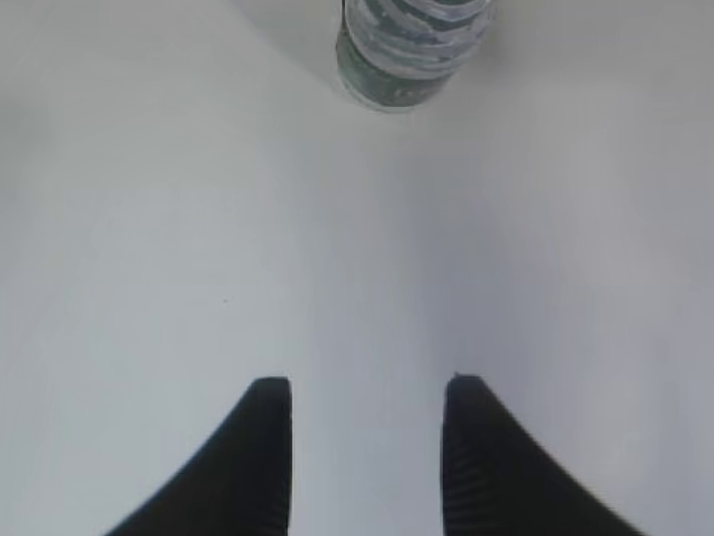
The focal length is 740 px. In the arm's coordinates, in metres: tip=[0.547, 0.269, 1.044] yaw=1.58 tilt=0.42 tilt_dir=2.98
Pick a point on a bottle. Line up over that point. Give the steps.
Bottle: pixel (418, 14)
Where the gripper would land: (321, 327)
Gap right in the picture ~ 0.029 m
Gap up in the picture ~ 0.122 m
Picture right, in the arm's axes = (cos(yaw), sin(yaw)) = (cos(1.58), sin(1.58)) = (-0.009, 1.000)
Picture up, in the arm's axes = (-sin(yaw), cos(yaw)) = (-1.000, -0.009)
Move = gap right * picture right + gap up * picture up = 0.029 * (-0.009, 1.000) + 0.122 * (-1.000, -0.009) = (-0.122, 0.028) m
Target = tip + move = (0.547, 0.269) + (-0.122, 0.028) = (0.425, 0.297) m
Distance to move = sqrt((-0.122)**2 + 0.028**2) = 0.125 m
Lined up before moving (within 0.02 m)? 0.125 >= 0.02, so no
